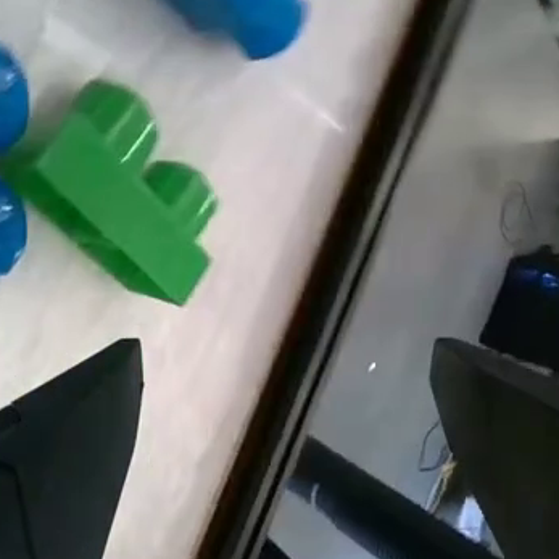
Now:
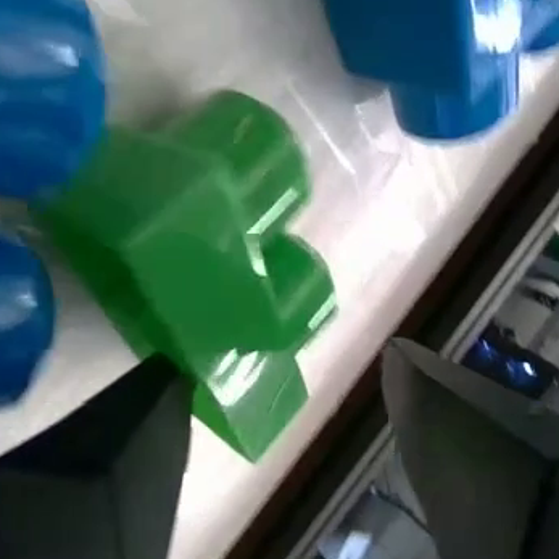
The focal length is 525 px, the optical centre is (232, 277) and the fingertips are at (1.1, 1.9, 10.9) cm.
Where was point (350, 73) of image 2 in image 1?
[197, 32]
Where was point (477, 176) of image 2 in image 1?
[352, 87]
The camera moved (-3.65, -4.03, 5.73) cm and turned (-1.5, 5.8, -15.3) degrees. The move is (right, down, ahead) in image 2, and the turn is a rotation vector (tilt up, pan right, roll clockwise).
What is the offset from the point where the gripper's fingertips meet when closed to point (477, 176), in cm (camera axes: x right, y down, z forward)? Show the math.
Match in image 1: (352, 87)
Lens distortion: small
With the camera's turn undone = (352, 87) rotated by (1.5, -5.8, 15.3) degrees = (345, 107)
Shift in x = 345 - 477 = -132 px
Pixels from centre = 345 - 232 = 113 px
Depth = (focal length * move right - pixels from centre * move ahead) / shift = (525 * (-3.65) - 113 * 5.73) / (-132) = (-1916.25 - 647.49) / (-132) = -2563.74 / (-132) = 19.4 cm
Right of the camera = (x - centre x) * depth / focal length = (477 - 232) * 19.4 / 525 = 9.1 cm
Down from the camera = (y - centre y) * depth / focal length = (176 - 277) * 19.4 / 525 = -3.7 cm
From the fingertips = (right, down, depth) - fingertips = (9.1, -3.7, 19.4) - (1.1, 1.9, 10.9) = (8.0, -5.6, 8.5) cm
Is that point where the fingertips would close? no
